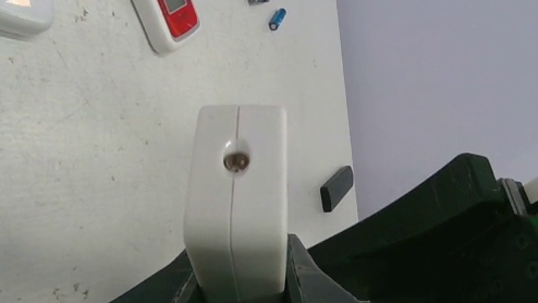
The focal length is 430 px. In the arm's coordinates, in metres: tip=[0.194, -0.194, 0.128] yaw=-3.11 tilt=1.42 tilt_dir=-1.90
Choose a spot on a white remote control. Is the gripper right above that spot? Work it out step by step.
White remote control: pixel (236, 238)
Where the gripper would land: (26, 255)
Error right in the picture ≈ -0.065 m, ignoring height (the point only appears right of the landing spot because of the viewpoint)
Error up in the picture ≈ -0.013 m, ignoring height (the point only appears above the landing spot because of the viewpoint)
Picture right, in the arm's axes = (cos(yaw), sin(yaw)) = (cos(-3.11), sin(-3.11)) = (-1.000, -0.032)
Picture up, in the arm's axes = (-sin(yaw), cos(yaw)) = (0.032, -1.000)
Move = error right · picture right + error up · picture up = -0.065 · (-1.000, -0.032) + (-0.013) · (0.032, -1.000) = (0.065, 0.015) m
Target = tip + move = (0.194, -0.194) + (0.065, 0.015) = (0.259, -0.179) m
Distance to move = √(0.065² + 0.015²) = 0.067 m
Lined up (within 0.02 m)? 0.067 ≥ 0.02, so no
